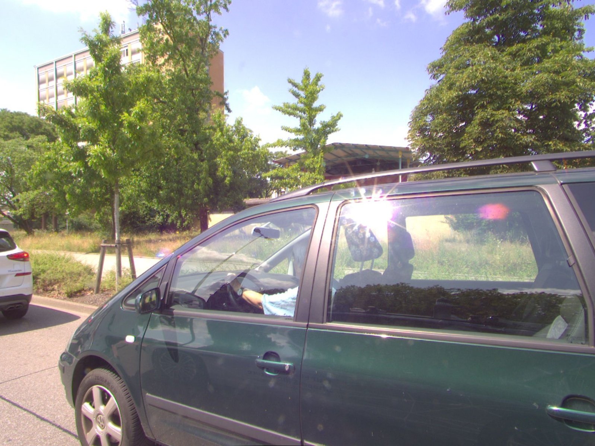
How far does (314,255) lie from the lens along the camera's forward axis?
6.49 ft

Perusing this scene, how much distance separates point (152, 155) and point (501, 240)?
8.34m

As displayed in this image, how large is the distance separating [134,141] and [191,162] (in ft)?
39.8

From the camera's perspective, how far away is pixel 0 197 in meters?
26.3

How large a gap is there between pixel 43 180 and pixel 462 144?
61.8 ft

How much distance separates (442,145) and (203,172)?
11.4 meters

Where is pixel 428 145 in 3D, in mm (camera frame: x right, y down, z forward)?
(4835, -2751, 13976)

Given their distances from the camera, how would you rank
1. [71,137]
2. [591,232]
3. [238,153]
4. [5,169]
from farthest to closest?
1. [5,169]
2. [238,153]
3. [71,137]
4. [591,232]

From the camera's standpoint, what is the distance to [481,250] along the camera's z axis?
1377 millimetres

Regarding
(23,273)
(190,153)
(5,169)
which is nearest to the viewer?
(23,273)

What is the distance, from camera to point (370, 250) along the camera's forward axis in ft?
5.44

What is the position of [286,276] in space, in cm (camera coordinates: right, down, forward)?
(-11, 48, 336)

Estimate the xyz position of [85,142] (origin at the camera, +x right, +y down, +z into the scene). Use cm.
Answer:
(-433, -159, 725)

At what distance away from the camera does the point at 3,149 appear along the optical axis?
85.0ft

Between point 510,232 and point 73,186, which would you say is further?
point 73,186

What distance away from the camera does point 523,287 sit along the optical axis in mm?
2564

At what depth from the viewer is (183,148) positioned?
877cm

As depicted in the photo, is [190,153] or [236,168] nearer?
[190,153]

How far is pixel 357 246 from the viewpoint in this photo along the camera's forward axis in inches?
69.8

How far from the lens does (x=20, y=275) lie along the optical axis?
5.67m

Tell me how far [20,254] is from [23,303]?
2.54ft

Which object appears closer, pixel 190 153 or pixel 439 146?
pixel 190 153

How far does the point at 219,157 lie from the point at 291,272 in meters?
16.9
